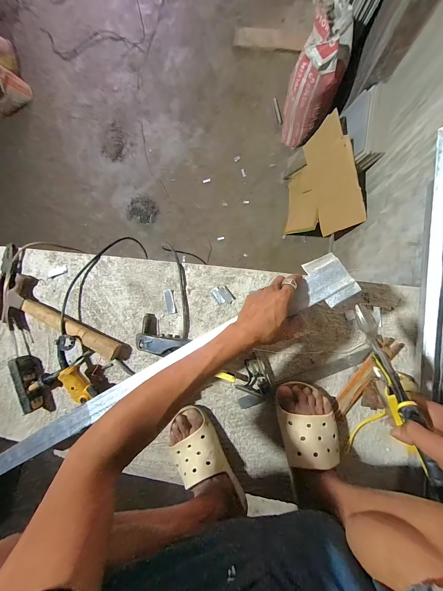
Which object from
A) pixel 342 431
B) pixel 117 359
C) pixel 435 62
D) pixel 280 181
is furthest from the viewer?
pixel 280 181

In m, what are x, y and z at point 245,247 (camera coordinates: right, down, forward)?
(0.173, -0.348, 1.645)

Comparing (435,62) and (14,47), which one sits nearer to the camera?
(435,62)

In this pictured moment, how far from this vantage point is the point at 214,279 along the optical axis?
51.6cm

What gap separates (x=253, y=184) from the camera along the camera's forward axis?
62.91 inches

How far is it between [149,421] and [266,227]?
1.547 meters

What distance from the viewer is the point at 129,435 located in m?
0.255

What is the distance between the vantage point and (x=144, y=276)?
21.14 inches

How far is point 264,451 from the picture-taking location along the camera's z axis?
19.73 inches

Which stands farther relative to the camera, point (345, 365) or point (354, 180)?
point (354, 180)

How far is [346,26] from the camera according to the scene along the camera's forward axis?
1.096m

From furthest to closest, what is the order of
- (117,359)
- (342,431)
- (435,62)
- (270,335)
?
(435,62) > (117,359) > (342,431) > (270,335)

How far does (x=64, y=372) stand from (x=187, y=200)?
4.692ft

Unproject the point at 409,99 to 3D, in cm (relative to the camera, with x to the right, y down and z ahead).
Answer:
(71.7, -74.8, 86.2)

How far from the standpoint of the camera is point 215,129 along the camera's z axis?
1.611 metres

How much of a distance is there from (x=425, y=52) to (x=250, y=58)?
1273 mm

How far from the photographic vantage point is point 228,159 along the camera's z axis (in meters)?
1.587

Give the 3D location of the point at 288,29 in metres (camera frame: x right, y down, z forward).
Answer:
(0.444, -1.758, 1.496)

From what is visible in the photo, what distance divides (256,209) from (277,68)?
98.1 centimetres

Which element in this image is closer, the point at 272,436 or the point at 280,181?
the point at 272,436

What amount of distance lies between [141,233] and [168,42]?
1363mm

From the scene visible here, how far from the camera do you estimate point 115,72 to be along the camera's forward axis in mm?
1625

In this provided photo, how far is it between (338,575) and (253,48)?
242.4 cm
